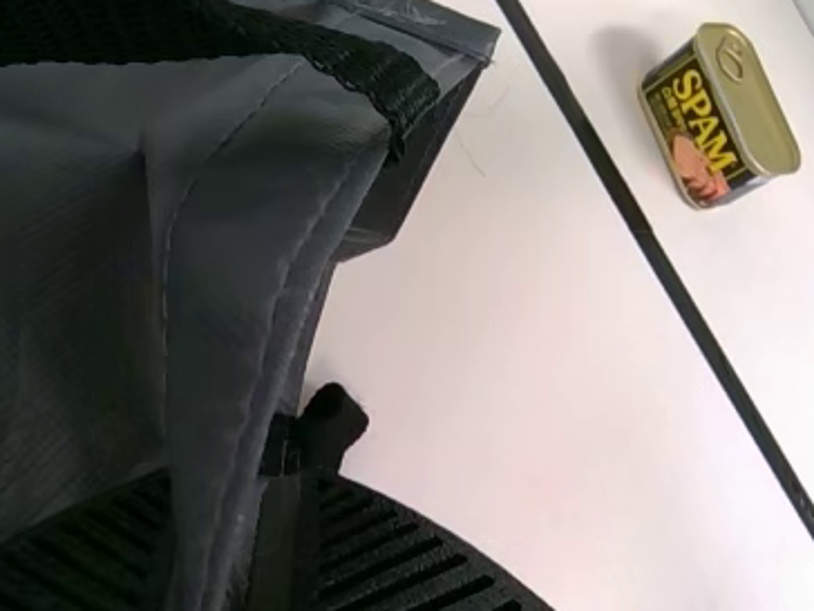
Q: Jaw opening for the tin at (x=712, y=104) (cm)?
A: 6.4 cm
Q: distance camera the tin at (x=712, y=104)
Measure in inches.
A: 18.2 in
